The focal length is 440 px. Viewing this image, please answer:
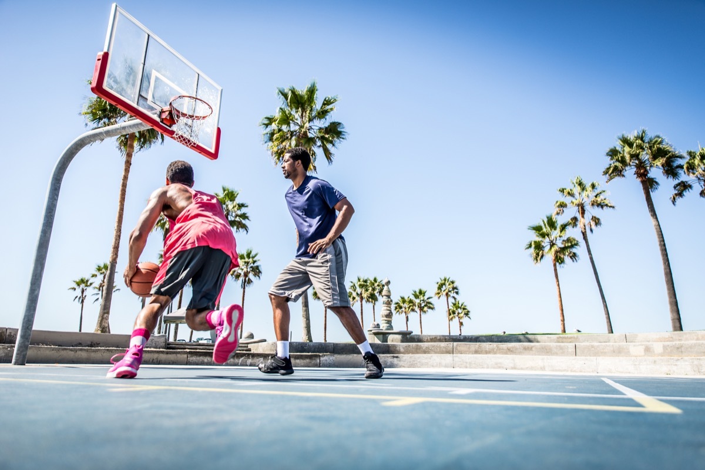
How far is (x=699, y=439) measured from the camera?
3.08 ft

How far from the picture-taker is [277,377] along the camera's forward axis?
3.45 m

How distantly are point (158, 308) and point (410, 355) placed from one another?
7.13 metres

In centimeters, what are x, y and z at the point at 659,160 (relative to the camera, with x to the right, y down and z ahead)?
(1699, -413, 2456)

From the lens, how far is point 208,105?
870cm

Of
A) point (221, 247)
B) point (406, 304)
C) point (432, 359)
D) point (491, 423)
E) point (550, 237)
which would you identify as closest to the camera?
point (491, 423)

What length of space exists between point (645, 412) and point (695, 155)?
96.5ft

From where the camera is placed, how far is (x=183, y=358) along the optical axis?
8.55 m

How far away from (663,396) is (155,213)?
342 cm

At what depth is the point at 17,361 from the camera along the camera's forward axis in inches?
193

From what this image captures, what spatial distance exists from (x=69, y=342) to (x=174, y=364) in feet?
13.4

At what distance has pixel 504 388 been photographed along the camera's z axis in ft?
7.84

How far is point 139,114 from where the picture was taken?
6.73m

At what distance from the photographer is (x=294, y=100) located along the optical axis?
63.5ft

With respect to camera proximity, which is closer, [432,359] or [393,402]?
[393,402]

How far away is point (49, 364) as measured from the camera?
615 centimetres

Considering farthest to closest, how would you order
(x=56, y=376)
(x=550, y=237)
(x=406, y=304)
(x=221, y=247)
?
(x=406, y=304), (x=550, y=237), (x=221, y=247), (x=56, y=376)

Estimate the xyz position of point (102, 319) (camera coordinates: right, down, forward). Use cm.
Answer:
(-801, 271, 1421)

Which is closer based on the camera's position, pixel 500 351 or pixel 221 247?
pixel 221 247

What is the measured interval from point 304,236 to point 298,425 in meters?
3.24

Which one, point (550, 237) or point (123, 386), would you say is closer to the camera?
point (123, 386)

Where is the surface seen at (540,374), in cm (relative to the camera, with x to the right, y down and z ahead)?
(228, 170, 539)

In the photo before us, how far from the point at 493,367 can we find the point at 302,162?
6.28 metres
